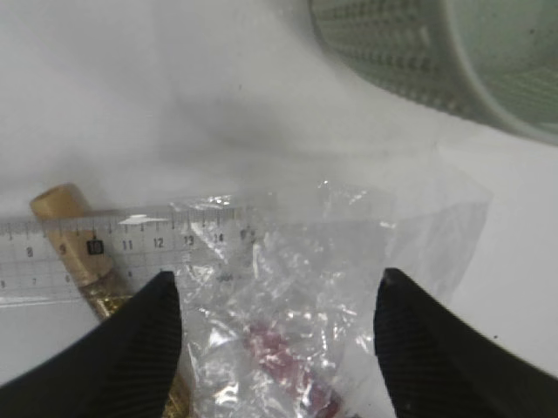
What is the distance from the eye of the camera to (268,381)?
0.644 ft

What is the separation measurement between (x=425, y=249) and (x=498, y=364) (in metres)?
0.130

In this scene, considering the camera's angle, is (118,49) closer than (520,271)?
Yes

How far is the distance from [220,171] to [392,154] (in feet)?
0.239

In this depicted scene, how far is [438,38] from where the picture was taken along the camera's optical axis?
0.073m

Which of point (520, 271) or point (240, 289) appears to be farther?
point (520, 271)

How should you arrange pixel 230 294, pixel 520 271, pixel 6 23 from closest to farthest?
1. pixel 6 23
2. pixel 230 294
3. pixel 520 271

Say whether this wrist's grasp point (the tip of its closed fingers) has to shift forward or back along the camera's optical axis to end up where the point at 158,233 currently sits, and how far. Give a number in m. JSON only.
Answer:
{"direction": "forward", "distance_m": 0.023}

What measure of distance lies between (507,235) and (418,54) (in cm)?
16.4

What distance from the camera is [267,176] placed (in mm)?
167

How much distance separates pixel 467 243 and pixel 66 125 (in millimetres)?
178

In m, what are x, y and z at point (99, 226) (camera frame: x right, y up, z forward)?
(-0.059, -0.011, 0.141)

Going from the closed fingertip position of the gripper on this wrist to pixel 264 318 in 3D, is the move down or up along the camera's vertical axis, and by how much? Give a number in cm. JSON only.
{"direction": "down", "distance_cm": 2.9}

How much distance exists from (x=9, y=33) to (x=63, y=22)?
0.052 ft

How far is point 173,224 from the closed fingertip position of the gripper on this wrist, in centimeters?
4.4

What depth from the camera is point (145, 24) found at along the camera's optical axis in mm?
140

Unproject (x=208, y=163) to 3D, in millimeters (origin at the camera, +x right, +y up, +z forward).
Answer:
(-27, 11, 159)

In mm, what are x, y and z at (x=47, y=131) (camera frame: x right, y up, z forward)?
(-76, 20, 141)

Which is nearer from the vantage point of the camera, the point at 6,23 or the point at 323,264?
the point at 6,23

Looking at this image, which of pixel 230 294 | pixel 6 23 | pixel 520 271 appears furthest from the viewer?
pixel 520 271

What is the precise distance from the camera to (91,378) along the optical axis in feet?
0.227

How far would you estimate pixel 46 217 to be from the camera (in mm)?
137

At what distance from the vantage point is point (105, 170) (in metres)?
0.149

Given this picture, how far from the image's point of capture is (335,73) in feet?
0.533

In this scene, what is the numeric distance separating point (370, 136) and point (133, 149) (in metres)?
0.092

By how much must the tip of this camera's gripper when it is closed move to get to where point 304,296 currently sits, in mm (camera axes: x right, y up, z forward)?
(12, -20, 67)

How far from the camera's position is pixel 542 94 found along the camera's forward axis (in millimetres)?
148
